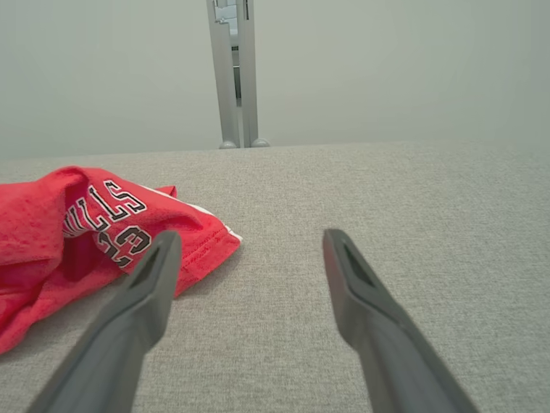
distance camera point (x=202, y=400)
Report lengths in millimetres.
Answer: 180 millimetres
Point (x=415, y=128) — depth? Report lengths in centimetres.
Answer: 78 centimetres
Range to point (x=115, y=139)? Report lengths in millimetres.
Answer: 748 millimetres
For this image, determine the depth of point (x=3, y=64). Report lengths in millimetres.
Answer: 647 millimetres
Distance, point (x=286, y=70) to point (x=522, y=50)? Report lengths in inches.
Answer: 17 inches
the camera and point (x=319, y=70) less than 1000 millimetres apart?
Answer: yes
